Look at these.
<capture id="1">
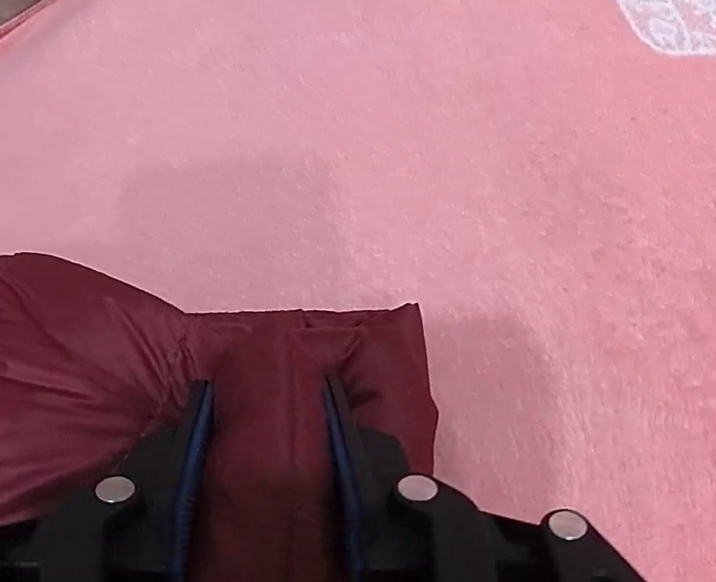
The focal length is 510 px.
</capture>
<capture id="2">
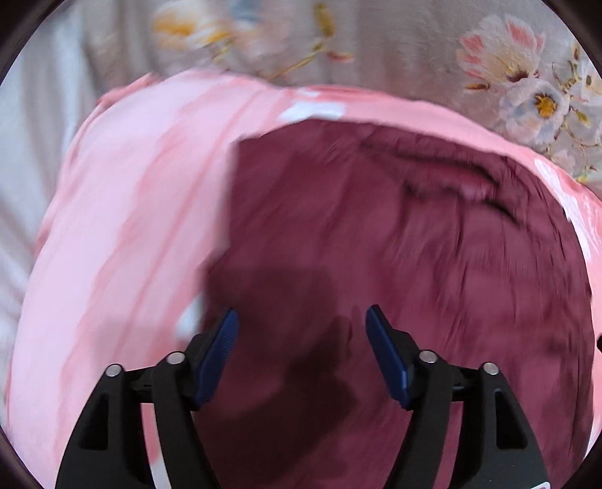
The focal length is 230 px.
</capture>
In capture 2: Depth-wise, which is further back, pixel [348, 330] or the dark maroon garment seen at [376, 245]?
The dark maroon garment seen at [376, 245]
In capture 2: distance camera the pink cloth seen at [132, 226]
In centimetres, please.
19.7 centimetres
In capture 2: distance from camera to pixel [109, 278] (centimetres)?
17.0 centimetres
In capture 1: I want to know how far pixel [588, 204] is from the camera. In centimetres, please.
16.1 centimetres
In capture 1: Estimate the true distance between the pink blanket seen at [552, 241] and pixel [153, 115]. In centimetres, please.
20.0 centimetres
